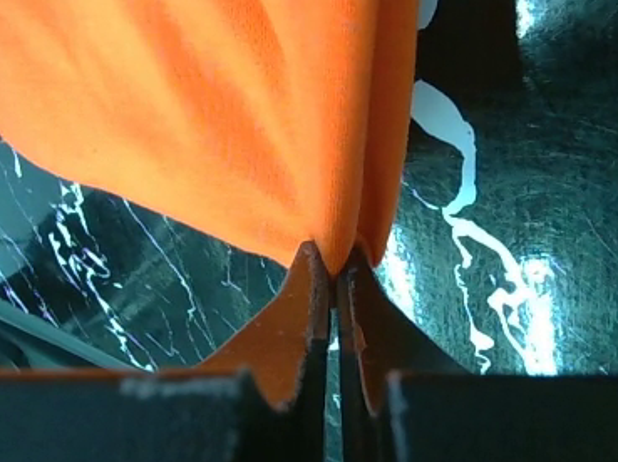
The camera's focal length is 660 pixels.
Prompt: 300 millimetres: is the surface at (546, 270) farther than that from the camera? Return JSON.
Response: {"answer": false}

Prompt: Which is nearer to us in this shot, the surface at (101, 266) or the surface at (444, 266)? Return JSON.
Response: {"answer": "surface at (444, 266)"}

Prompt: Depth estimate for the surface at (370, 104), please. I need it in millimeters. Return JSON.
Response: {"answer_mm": 127}

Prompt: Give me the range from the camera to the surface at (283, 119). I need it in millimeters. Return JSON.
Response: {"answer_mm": 148}

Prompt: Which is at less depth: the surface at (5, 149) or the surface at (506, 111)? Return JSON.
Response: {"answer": "surface at (506, 111)"}

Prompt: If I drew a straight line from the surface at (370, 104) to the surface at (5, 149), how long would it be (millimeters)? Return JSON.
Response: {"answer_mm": 231}

